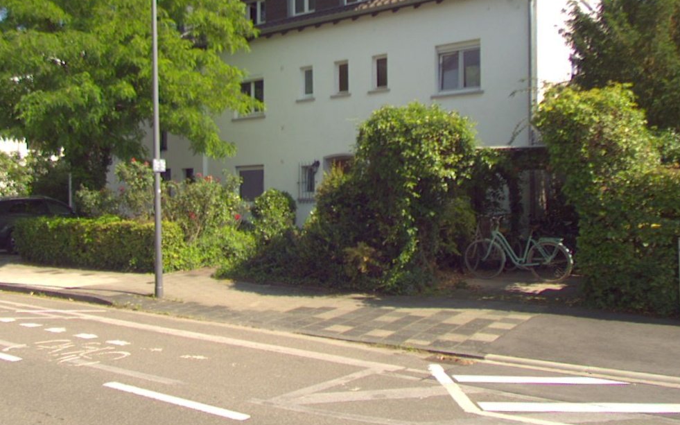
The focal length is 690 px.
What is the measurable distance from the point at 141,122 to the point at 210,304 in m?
8.40

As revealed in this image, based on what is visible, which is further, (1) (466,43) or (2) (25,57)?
(1) (466,43)

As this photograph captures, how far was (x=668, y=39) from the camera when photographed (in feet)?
40.4

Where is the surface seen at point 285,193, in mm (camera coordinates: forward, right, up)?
(20318, -1643, 559)

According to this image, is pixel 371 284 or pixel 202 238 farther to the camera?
pixel 202 238

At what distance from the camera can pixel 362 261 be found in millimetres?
11807

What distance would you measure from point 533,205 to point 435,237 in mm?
5353

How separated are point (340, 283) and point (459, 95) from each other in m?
7.41

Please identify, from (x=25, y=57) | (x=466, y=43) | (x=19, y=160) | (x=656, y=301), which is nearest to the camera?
(x=656, y=301)

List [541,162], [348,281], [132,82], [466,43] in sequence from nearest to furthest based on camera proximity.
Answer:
[541,162], [348,281], [132,82], [466,43]

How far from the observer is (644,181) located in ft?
31.1

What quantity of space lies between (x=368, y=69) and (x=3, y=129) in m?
9.73

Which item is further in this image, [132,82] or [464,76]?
[464,76]

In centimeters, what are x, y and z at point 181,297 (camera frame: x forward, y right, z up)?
(1195, -279, -146)

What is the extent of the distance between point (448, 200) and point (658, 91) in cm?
400

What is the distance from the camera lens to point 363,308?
10816 mm

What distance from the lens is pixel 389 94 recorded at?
18.5m

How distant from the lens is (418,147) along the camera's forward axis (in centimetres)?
1113

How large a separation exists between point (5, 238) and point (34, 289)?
25.6ft

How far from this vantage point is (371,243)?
41.1 feet

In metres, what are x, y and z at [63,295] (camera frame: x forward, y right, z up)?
(12.01, -4.99, -1.46)

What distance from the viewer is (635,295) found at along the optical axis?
9.76 meters

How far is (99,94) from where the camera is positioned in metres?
14.8
